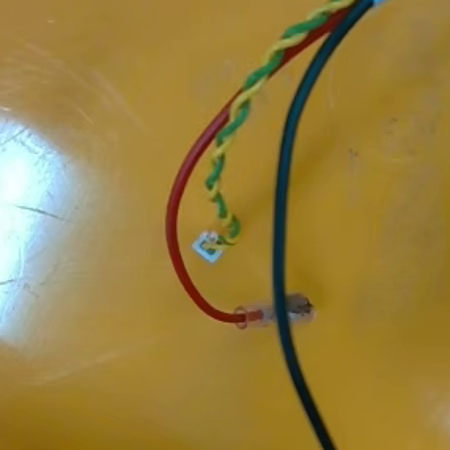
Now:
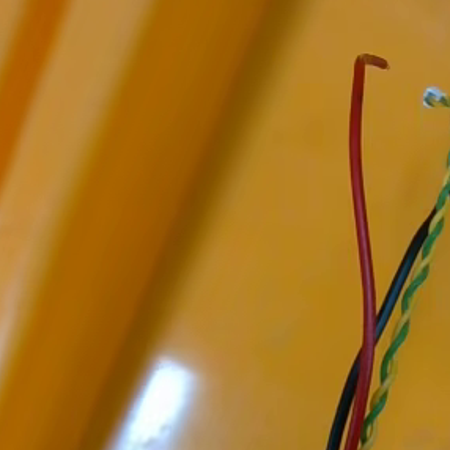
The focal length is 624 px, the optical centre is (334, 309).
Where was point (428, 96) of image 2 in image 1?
out of view
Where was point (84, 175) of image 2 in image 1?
out of view
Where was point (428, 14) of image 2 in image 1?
out of view
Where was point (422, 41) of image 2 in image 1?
out of view
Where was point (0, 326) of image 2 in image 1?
out of view
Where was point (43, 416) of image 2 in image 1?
out of view
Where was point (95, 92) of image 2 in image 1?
out of view
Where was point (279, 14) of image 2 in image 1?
out of view
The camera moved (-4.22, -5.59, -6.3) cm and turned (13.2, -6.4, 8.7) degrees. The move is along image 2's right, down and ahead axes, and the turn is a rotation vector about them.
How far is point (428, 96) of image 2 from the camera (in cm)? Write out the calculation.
Same point in image 1: out of view, so can't triangulate
Estimated depth ≈ 18.2 cm
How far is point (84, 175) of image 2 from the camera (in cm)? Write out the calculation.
Same point in image 1: out of view, so can't triangulate
Estimated depth ≈ 13.1 cm
